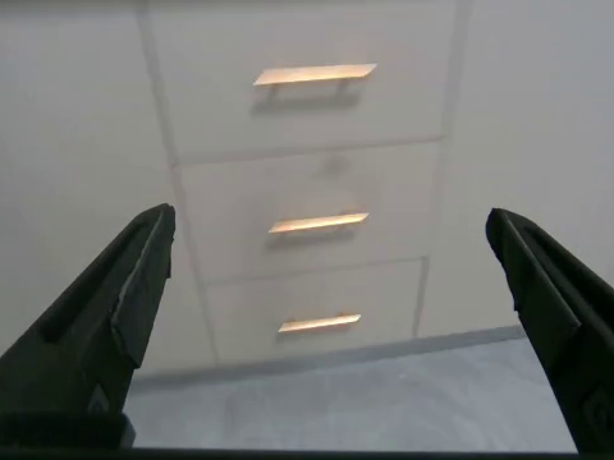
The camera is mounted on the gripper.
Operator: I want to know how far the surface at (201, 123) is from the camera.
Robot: 22.5 in
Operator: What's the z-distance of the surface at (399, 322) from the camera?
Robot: 33.4 in
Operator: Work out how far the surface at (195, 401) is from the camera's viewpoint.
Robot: 34.3 in
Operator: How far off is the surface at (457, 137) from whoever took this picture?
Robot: 25.7 in
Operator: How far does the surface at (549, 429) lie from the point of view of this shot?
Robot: 32.6 in
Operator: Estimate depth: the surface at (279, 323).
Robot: 31.1 in
